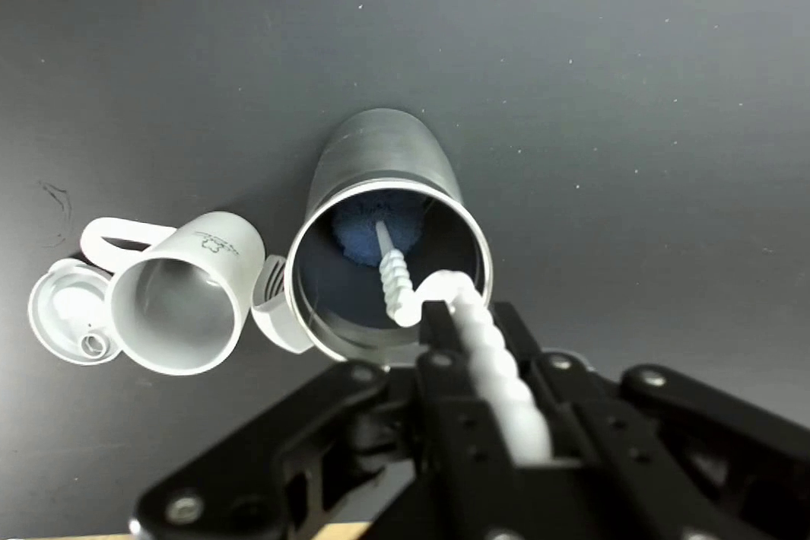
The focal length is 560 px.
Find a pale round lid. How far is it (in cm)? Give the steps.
Location: (67, 310)
Edge pixels: (63, 259), (79, 364)
Size in pixels = √((79 - 63)² + (364 - 259)²) = 106 px
Real size ≈ 9.3 cm
Distance from the camera = focal length × real size / size in pixels = 560 × 9.3 / 106 = 49.1 cm
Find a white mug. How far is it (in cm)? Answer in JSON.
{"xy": [182, 282], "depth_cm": 44.2}
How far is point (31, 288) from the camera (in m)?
0.48
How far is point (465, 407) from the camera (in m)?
0.10
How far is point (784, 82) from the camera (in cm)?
41.4
